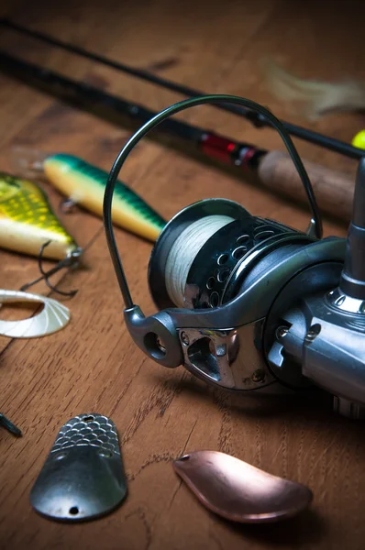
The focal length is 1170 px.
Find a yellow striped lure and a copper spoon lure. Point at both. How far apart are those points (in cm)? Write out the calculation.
Yellow striped lure: pixel (93, 190), depth ≈ 60.5 cm
Copper spoon lure: pixel (240, 488), depth ≈ 43.9 cm
Difference in the image plane ≈ 14.2 cm
Depth difference = 60.5 - 43.9 = 16.6 cm
Straight-line distance = √(difference in the image plane² + depth difference²) = √(14.2² + 16.6²) = 21.8 cm
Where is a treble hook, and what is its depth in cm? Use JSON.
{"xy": [55, 269], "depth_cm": 56.4}
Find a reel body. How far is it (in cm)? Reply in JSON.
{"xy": [240, 294], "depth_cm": 44.3}
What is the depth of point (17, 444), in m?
0.474
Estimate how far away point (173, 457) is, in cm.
46.4
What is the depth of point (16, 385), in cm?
50.3
